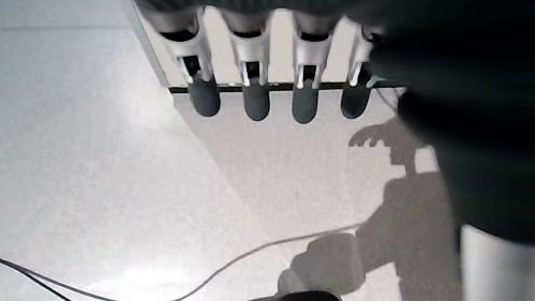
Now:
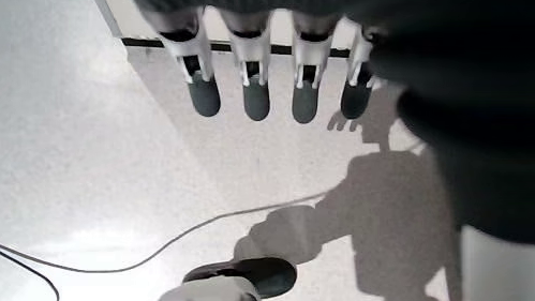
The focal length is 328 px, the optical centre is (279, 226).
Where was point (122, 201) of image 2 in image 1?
[171, 238]
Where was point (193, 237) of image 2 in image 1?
[238, 270]
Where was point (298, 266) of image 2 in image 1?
[344, 299]
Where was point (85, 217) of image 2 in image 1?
[137, 255]
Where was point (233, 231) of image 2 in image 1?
[275, 263]
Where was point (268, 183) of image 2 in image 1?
[308, 214]
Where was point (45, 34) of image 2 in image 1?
[102, 88]
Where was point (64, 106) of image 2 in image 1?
[119, 152]
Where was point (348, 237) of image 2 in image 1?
[392, 265]
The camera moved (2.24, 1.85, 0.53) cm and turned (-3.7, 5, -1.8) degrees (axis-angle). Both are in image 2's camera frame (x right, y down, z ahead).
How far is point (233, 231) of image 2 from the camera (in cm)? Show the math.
Match in image 1: (275, 263)
Lens distortion: small
Corrected for the turn = (275, 263) rotated by (3.7, -5, 1.8) degrees = (246, 241)
Disparity in x = 246 - 233 = 13 px
Pixels from centre = 246 - 279 = -33 px
Depth = (focal length · move right - pixels from centre · move ahead) / disparity = (328 · 2.24 - (-33) · 0.53) / 13 = (734.72 - (-17.49)) / 13 = 752.21 / 13 = 57.9 cm
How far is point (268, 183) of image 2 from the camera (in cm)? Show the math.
Match in image 1: (308, 214)
Lens distortion: small
Corrected for the turn = (308, 214) rotated by (3.7, -5, 1.8) degrees = (280, 193)
Disparity in x = 280 - 268 = 12 px
Pixels from centre = 280 - 279 = 1 px
Depth = (focal length · move right - pixels from centre · move ahead) / disparity = (328 · 2.24 - 1 · 0.53) / 12 = (734.72 - 0.53) / 12 = 734.19 / 12 = 61.2 cm
